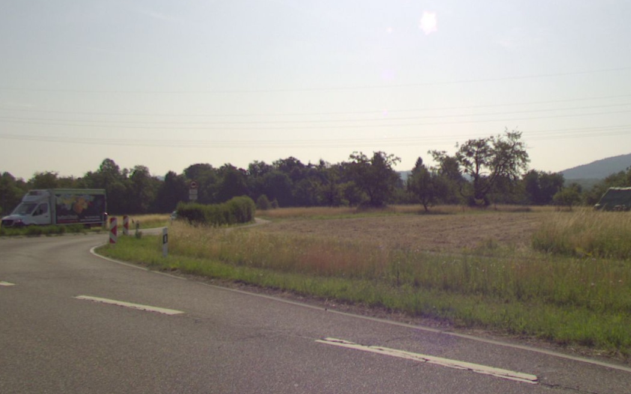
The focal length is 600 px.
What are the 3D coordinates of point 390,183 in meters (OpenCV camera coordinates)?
(9.25, -1.60, 72.87)

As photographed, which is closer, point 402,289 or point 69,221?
point 402,289

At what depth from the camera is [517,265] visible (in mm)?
11451

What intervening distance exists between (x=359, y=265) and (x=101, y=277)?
18.9 ft

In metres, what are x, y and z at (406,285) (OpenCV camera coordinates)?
(1.70, 1.59, 10.97)

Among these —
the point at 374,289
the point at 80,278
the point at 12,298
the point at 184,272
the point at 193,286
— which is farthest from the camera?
the point at 184,272

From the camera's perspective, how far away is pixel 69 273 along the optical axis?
14990 mm

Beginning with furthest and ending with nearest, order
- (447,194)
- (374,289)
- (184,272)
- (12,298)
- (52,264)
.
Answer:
(447,194) → (52,264) → (184,272) → (12,298) → (374,289)

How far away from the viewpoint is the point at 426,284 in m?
10.9

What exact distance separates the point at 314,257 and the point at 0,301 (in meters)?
6.42

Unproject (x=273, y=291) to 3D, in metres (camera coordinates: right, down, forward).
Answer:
(-0.75, 1.70, 11.20)

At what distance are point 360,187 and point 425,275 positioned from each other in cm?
6020

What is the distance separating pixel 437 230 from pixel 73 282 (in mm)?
23827

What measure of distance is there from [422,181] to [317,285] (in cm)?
5521

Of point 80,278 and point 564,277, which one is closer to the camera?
point 564,277

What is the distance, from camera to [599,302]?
809 centimetres

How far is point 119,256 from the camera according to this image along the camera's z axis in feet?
67.3

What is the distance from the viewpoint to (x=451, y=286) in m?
10.3

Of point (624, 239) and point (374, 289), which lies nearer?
point (374, 289)

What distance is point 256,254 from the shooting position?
1620 centimetres

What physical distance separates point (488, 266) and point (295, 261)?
5533mm

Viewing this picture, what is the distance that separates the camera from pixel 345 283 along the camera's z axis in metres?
10.8

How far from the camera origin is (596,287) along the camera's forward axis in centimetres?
901
